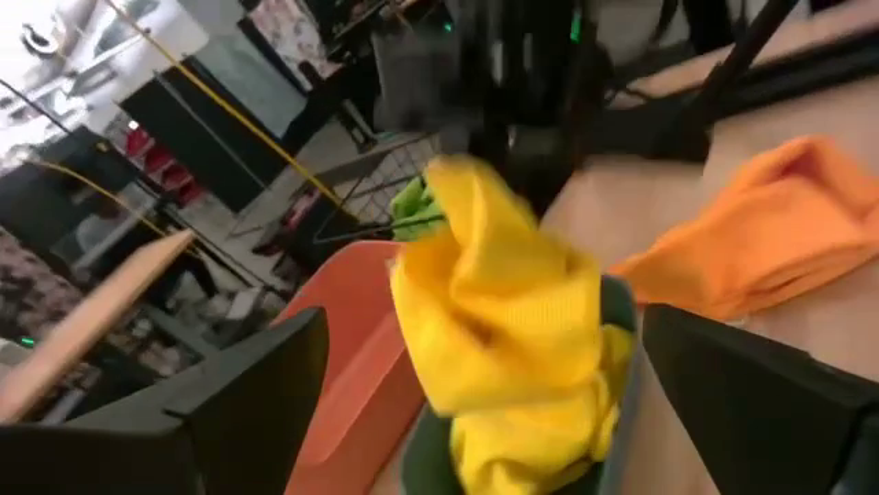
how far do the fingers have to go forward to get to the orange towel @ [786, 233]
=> 9.4 in
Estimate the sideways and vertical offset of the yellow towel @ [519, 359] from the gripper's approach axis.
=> right by 1.4 in, then down by 3.7 in
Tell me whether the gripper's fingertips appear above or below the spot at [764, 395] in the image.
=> above
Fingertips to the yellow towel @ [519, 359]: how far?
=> 6.5 in
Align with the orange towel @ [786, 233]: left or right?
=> right
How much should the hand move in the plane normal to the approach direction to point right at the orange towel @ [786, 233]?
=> right by 10.3 in, then down by 2.0 in
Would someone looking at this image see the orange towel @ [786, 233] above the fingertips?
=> yes
